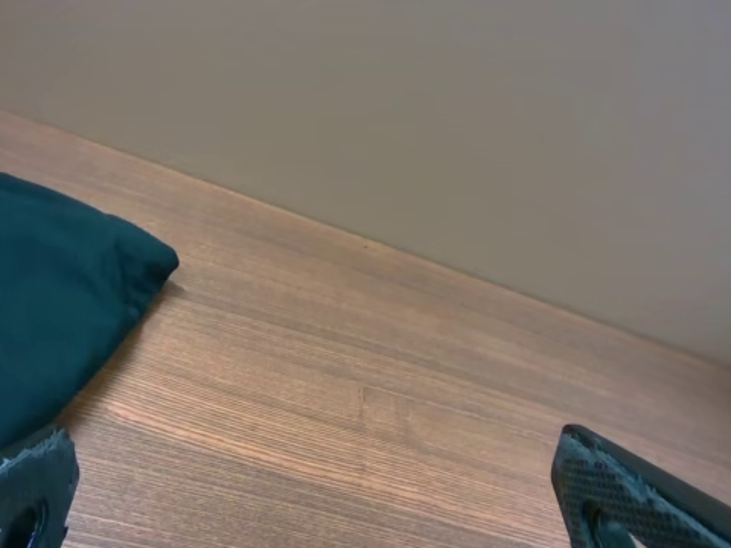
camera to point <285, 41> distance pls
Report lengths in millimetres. 515
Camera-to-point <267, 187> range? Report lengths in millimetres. 600
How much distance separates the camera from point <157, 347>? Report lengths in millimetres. 333
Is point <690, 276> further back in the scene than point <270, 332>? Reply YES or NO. YES
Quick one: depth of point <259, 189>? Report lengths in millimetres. 601
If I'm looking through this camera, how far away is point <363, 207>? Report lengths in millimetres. 615
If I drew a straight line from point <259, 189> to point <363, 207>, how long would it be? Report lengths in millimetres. 130
